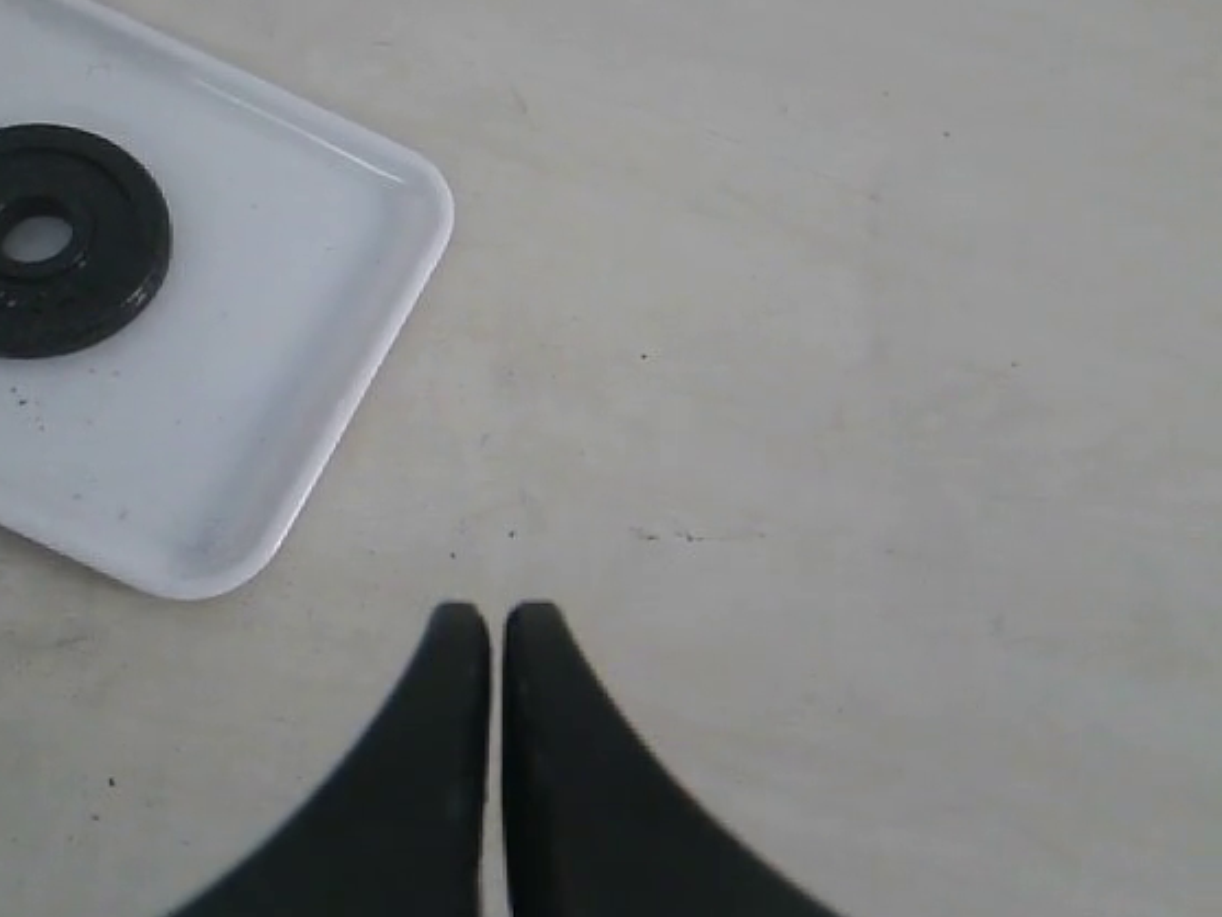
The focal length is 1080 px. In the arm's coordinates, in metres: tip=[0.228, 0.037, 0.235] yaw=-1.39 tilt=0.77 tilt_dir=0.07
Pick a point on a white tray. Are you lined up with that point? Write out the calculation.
White tray: at (255, 411)
Where the gripper would land if lowered vertically: (410, 790)
Gap right in the picture ≈ -0.061 m
Gap up in the picture ≈ 0.124 m
Picture right, in the arm's axes = (cos(yaw), sin(yaw)) = (cos(-1.39), sin(-1.39)) = (0.180, -0.984)
Picture up, in the arm's axes = (-sin(yaw), cos(yaw)) = (0.984, 0.180)
Move = gap right × picture right + gap up × picture up = -0.061 × (0.180, -0.984) + 0.124 × (0.984, 0.180) = (0.111, 0.082) m
Target = tip + move = (0.228, 0.037) + (0.111, 0.082) = (0.339, 0.119) m
Distance to move = √(0.111² + 0.082²) = 0.138 m
Lined up (within 0.02 m)? 0.138 ≥ 0.02, so no
